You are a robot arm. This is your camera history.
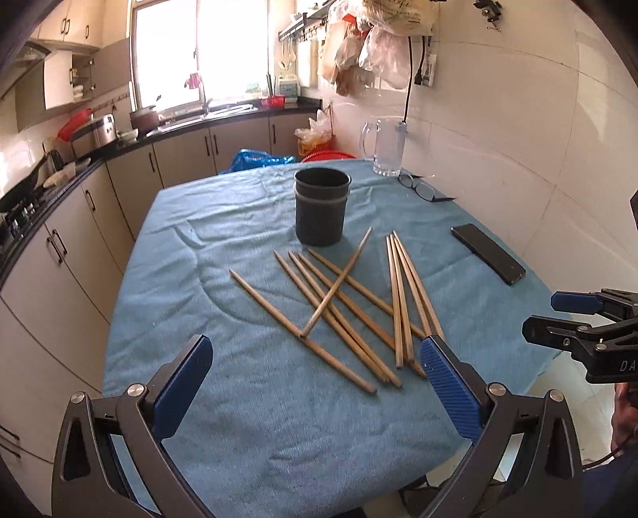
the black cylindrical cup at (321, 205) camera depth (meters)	0.322
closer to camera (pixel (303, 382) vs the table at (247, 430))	table at (247, 430)
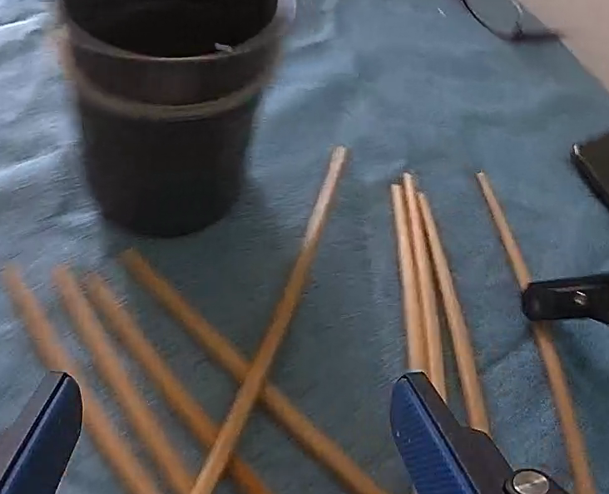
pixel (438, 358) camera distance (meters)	0.201
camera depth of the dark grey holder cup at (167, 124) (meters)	0.153
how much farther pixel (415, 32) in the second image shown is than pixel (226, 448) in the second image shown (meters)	0.173
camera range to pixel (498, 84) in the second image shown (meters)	0.325
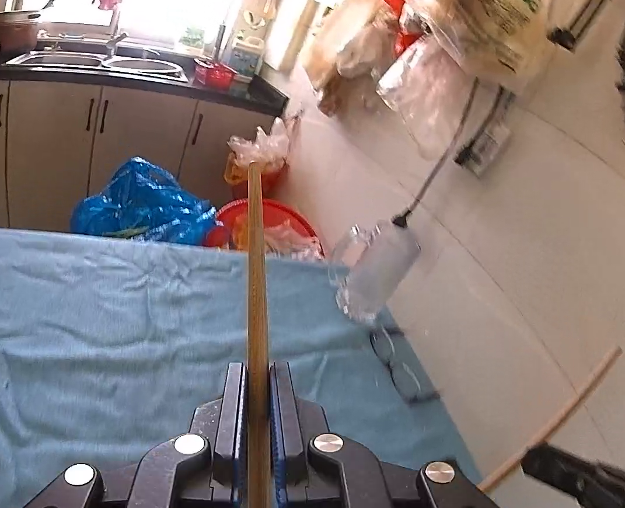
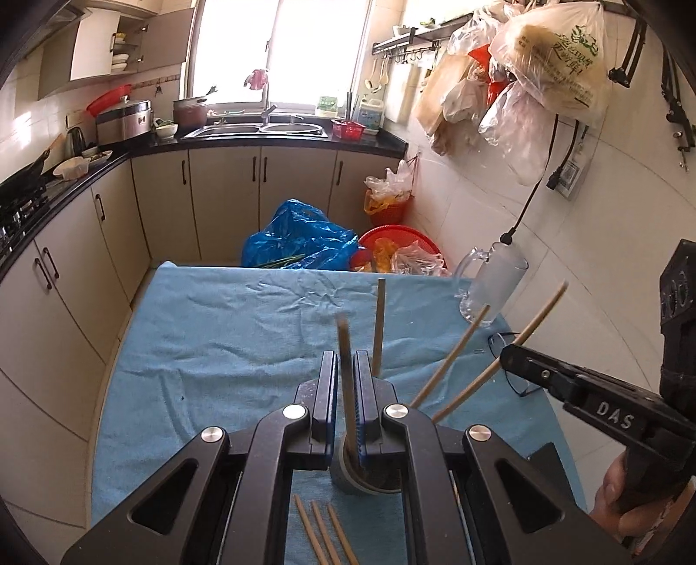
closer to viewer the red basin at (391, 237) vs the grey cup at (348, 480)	grey cup
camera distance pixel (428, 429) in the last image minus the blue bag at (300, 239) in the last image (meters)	-0.719
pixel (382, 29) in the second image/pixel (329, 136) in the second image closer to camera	pixel (329, 136) in the second image
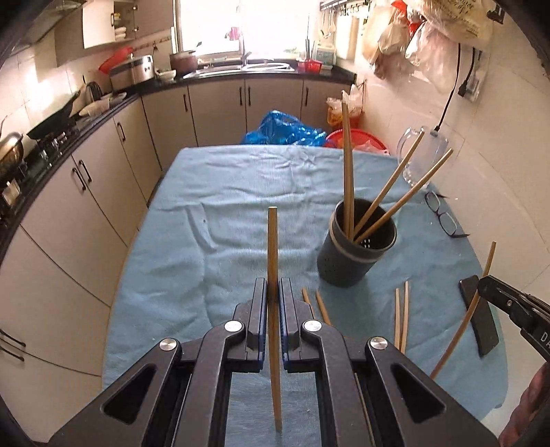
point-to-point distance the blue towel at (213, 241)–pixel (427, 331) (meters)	0.364
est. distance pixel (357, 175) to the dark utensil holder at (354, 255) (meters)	0.299
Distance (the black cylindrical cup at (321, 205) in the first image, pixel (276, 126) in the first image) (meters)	1.293
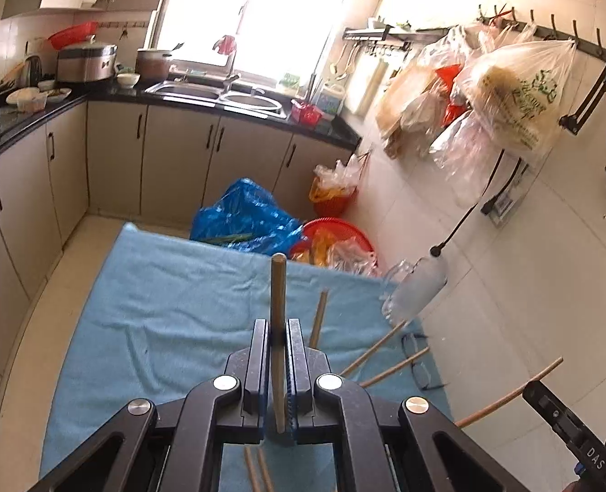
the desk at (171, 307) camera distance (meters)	0.416
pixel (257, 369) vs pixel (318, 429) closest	pixel (318, 429)
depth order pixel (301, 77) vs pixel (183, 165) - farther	pixel (301, 77)
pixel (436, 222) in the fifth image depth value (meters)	0.376
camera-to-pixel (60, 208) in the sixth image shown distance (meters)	0.974
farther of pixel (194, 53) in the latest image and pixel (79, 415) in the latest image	pixel (194, 53) in the latest image
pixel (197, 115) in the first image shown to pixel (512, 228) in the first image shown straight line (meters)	1.970
